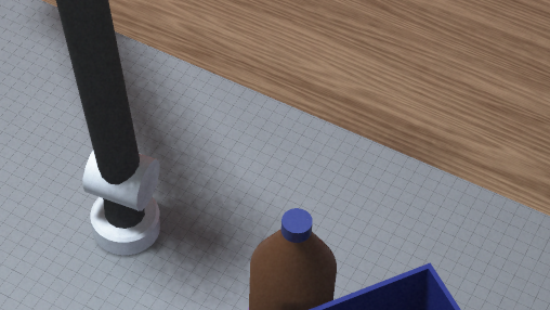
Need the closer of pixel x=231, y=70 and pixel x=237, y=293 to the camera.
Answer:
pixel x=237, y=293
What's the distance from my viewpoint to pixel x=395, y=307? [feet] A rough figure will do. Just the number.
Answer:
5
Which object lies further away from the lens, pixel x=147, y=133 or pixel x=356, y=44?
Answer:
pixel x=356, y=44
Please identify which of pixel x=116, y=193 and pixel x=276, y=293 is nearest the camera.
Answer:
pixel x=276, y=293
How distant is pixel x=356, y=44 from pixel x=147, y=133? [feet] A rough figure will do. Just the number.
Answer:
4
